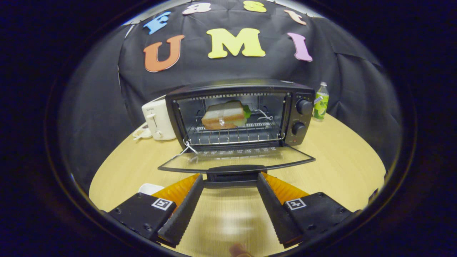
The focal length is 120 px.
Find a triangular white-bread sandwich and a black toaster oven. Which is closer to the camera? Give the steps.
Triangular white-bread sandwich: pixel (224, 115), depth ≈ 25.9 cm
Black toaster oven: pixel (250, 146), depth ≈ 30.3 cm
Depths: 25.9 < 30.3
Closer: triangular white-bread sandwich
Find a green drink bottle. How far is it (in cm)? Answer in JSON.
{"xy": [322, 93], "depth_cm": 34.1}
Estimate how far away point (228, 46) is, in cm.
50.9
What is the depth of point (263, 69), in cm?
57.9
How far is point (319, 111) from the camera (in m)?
0.38
